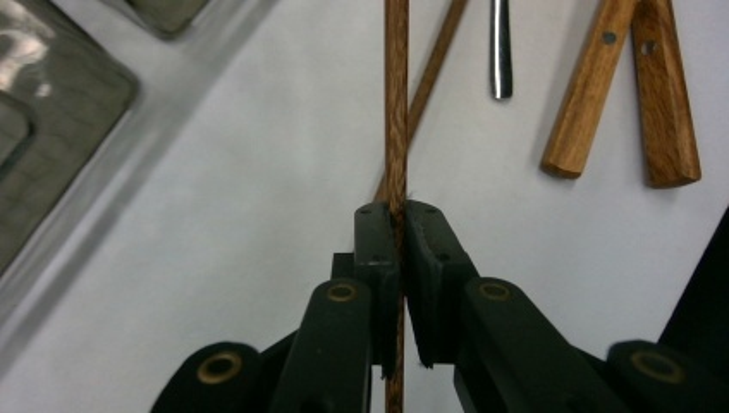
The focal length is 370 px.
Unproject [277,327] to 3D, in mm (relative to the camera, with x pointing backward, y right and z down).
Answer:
(-150, -35, 49)

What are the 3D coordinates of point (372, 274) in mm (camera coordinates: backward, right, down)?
(-76, 2, 14)

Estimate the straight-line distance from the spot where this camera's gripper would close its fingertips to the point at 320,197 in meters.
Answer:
0.055

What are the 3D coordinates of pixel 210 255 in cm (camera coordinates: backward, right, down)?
(-15.4, -6.4, 2.0)

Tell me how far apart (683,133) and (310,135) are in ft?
0.500

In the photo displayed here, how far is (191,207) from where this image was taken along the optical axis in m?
0.157

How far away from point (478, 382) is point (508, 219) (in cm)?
10.3

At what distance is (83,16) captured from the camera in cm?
17.0

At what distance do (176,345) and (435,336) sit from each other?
0.118 m

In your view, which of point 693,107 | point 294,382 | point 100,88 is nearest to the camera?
point 294,382

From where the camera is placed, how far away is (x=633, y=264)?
0.156m

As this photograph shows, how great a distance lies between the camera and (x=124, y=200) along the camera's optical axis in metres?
0.157

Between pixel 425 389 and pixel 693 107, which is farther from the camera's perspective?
pixel 693 107

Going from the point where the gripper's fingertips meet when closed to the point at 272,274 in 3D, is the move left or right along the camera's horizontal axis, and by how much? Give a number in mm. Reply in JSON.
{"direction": "left", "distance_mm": 47}

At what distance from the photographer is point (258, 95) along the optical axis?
0.166 metres

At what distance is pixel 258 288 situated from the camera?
0.500 ft

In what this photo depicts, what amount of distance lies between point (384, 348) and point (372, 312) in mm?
12

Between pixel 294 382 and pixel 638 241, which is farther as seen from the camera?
pixel 638 241

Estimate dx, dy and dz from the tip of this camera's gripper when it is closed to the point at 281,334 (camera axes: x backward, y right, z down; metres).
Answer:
(-0.036, -0.043, 0.044)

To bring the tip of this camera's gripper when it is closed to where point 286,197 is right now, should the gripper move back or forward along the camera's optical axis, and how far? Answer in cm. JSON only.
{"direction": "forward", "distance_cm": 4.5}

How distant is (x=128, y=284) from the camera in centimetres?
15.2

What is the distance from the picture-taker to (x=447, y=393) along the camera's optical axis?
0.146m

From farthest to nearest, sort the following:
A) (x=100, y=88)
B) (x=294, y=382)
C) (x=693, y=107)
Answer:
(x=693, y=107)
(x=100, y=88)
(x=294, y=382)

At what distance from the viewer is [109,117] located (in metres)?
0.155

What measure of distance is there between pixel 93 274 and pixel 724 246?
0.882 feet

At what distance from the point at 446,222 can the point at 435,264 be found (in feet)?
0.061
